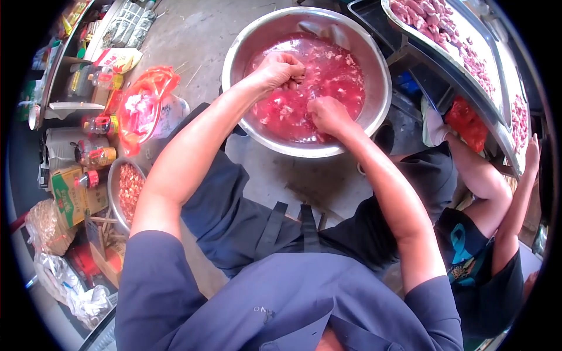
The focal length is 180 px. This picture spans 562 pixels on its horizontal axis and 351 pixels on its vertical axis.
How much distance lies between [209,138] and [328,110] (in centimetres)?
23.5

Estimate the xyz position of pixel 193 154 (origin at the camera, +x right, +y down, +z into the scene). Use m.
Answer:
(-0.120, -0.035, 0.227)

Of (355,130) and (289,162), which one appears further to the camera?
(289,162)

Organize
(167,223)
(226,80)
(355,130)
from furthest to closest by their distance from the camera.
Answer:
(226,80) > (355,130) > (167,223)

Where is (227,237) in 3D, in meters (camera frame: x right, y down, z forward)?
(-0.102, 0.112, 0.326)

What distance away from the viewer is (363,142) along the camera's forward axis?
0.296 meters

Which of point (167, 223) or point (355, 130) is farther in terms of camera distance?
point (355, 130)

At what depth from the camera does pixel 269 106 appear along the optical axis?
402 mm

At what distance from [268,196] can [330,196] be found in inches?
10.18

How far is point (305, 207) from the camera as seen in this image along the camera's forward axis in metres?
0.510

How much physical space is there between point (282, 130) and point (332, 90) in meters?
0.165

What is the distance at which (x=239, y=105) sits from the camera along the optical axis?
256mm

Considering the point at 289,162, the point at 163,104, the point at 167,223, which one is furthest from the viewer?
the point at 289,162

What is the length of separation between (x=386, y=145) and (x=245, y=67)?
611 mm

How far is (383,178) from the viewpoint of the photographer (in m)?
0.266

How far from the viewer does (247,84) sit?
0.812 feet

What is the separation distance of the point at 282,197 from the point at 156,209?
1.962ft

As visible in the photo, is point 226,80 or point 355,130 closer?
point 355,130

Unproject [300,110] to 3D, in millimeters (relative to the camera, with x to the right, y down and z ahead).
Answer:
(48, -167, 408)

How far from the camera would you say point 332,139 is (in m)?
0.402

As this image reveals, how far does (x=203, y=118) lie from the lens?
23.2cm

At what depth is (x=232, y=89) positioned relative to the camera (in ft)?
0.796

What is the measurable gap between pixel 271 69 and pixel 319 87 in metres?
0.185
